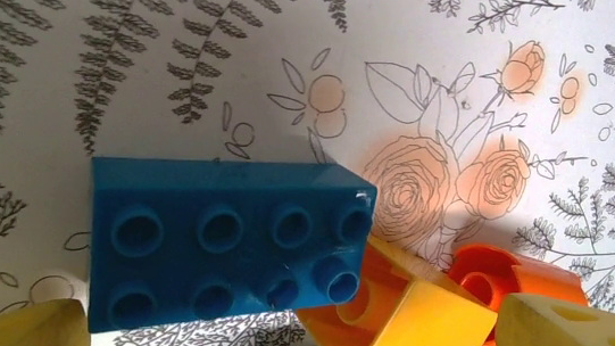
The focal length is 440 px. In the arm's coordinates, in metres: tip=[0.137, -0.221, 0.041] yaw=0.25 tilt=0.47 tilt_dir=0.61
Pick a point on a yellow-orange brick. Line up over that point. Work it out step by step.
Yellow-orange brick: pixel (393, 330)
Spot straight below the gripper: (278, 298)
Offset right in the picture ~ 0.029 m
Offset up in the picture ~ -0.013 m
Picture right, in the arm's axes = (cos(yaw), sin(yaw)) = (cos(0.25), sin(0.25)) = (0.969, 0.247)
Picture up, in the arm's axes = (-sin(yaw), cos(yaw)) = (-0.247, 0.969)
Move = offset right * picture right + offset up * picture up = 0.029 * (0.969, 0.247) + (-0.013) * (-0.247, 0.969) = (0.031, -0.005) m
New position = tip + move = (0.137, -0.221) + (0.031, -0.005) = (0.168, -0.226) m
Length of the move = sqrt(0.031**2 + (-0.005)**2) = 0.031 m
Lined up before the move (within 0.02 m)? 0.031 >= 0.02, so no
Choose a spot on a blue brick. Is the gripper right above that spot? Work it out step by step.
Blue brick: pixel (224, 249)
Spot straight below the gripper: (278, 298)
Offset right in the picture ~ -0.012 m
Offset up in the picture ~ 0.015 m
Picture right, in the arm's axes = (cos(yaw), sin(yaw)) = (cos(0.25), sin(0.25)) = (0.969, 0.247)
Picture up, in the arm's axes = (-sin(yaw), cos(yaw)) = (-0.247, 0.969)
Move = offset right * picture right + offset up * picture up = -0.012 * (0.969, 0.247) + 0.015 * (-0.247, 0.969) = (-0.015, 0.012) m
New position = tip + move = (0.137, -0.221) + (-0.015, 0.012) = (0.122, -0.209) m
Length of the move = sqrt((-0.015)**2 + 0.012**2) = 0.019 m
Lined up (within 0.02 m)? 0.019 < 0.02, so yes
